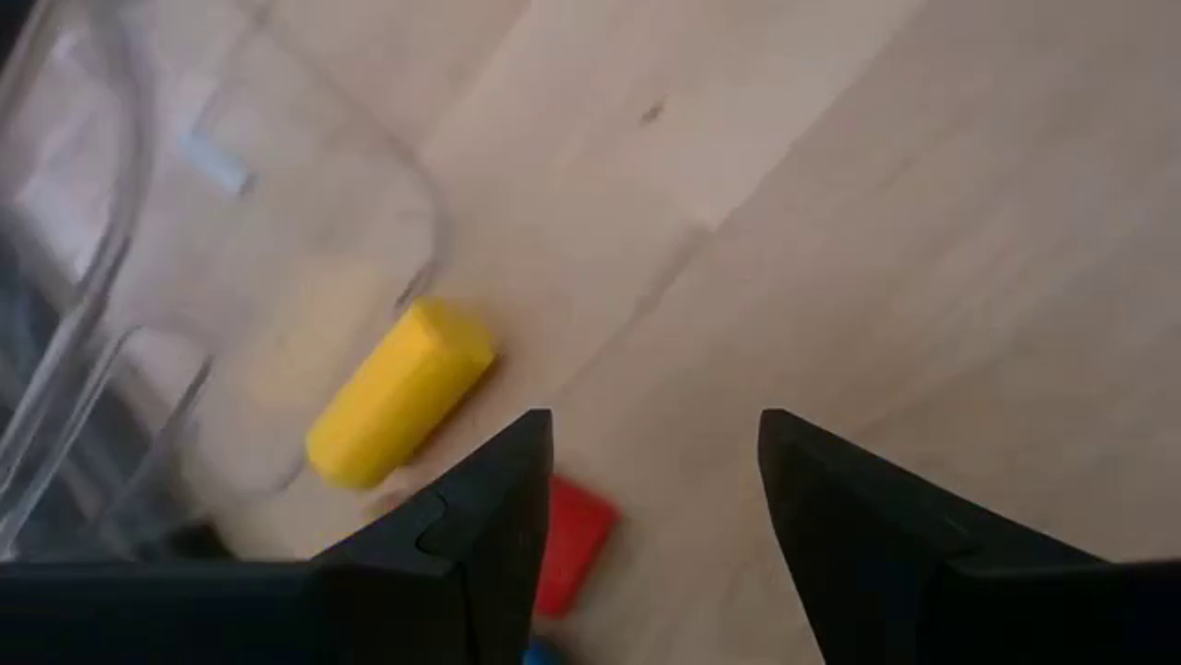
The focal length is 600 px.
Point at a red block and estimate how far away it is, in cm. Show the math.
Location: (584, 516)
Edges: (571, 604), (585, 490)
Span in pixels = √((585 − 571)² + (604 − 490)²) = 115 px
True span ≈ 3.4 cm
Depth = focal length × true span ÷ span in pixels = 600 × 3.4 ÷ 115 = 17.7 cm
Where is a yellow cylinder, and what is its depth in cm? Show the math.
Location: (432, 357)
Edges: (328, 479), (466, 317)
Span in pixels = √((466 − 328)² + (479 − 317)²) = 213 px
True span ≈ 6.5 cm
Depth = focal length × true span ÷ span in pixels = 600 × 6.5 ÷ 213 = 18.3 cm
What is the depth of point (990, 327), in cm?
14.4
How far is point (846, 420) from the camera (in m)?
0.16
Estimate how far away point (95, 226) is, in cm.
25.7
